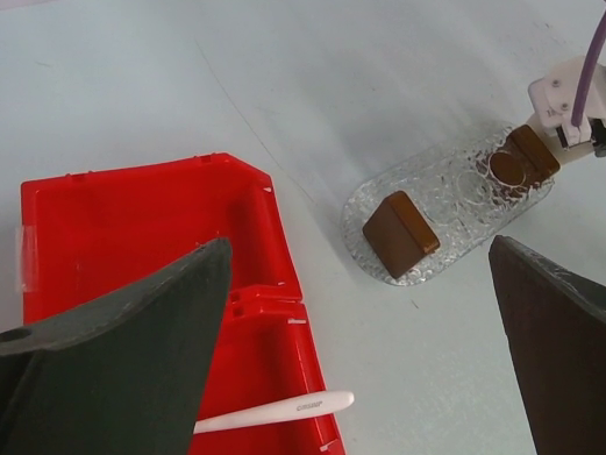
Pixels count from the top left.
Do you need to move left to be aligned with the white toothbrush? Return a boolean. true
